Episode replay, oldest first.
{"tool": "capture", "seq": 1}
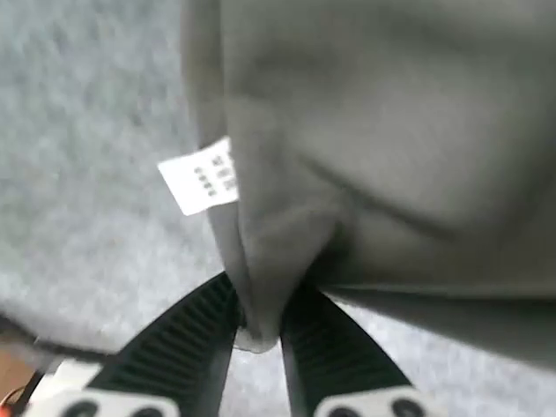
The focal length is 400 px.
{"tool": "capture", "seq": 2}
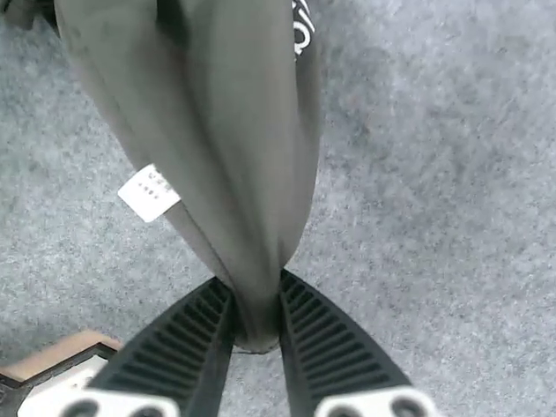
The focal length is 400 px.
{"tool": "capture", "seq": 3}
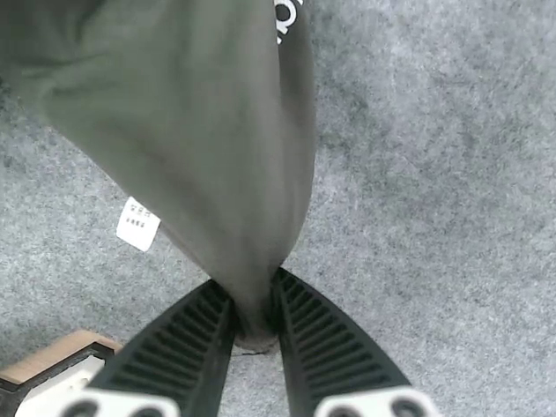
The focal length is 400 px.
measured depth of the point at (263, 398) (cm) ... 27.5
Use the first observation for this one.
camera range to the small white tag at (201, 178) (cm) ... 10.5
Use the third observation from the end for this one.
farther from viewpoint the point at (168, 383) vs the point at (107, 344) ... point at (107, 344)
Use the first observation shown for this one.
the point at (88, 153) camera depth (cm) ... 10.7
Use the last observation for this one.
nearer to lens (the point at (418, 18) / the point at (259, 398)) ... point at (418, 18)
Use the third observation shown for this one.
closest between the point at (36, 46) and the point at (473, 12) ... point at (36, 46)
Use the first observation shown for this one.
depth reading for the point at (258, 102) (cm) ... 8.2
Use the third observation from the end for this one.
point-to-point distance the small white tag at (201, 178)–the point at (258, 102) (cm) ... 3.2
